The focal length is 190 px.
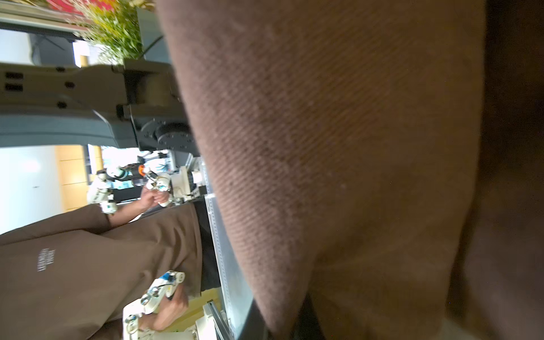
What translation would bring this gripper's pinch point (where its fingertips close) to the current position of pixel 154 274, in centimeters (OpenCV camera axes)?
(-46.1, 32.1, 63.8)

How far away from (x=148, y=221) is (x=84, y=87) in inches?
28.73

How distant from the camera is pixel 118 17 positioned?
328 mm

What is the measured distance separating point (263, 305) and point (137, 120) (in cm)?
20.1

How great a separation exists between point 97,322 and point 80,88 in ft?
2.751

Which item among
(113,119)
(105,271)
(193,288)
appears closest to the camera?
(113,119)

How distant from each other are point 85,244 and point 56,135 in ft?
2.479

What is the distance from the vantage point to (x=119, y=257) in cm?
70.0

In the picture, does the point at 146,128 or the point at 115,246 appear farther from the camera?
the point at 115,246

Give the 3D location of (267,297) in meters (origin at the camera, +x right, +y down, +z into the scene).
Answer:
(-0.002, 0.038, 0.062)

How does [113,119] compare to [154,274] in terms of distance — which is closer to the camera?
[113,119]

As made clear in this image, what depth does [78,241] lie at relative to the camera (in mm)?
679

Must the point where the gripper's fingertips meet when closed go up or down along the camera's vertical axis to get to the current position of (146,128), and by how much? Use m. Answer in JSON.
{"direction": "up", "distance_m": 0.090}

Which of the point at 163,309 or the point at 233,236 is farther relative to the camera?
the point at 163,309

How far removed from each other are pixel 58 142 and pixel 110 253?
72.8cm

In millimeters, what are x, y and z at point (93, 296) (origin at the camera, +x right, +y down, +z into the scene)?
(-615, 400, 650)

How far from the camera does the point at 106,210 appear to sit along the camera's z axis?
2.450ft

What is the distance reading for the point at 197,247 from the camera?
0.810m

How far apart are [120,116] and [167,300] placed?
2.476 ft

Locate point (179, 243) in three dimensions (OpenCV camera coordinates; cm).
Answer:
(-38.4, 27.8, 77.6)

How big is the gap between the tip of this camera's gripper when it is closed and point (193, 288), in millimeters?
868

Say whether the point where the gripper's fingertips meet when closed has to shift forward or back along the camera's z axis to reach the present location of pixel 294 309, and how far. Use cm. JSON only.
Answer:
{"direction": "back", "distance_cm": 3.1}

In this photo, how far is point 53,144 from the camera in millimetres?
171

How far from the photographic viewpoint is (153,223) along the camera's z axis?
2.522 ft

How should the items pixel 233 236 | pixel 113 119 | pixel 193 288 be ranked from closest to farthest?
pixel 233 236
pixel 113 119
pixel 193 288

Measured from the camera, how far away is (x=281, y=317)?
63mm

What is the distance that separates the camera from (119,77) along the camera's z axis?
19.3 centimetres
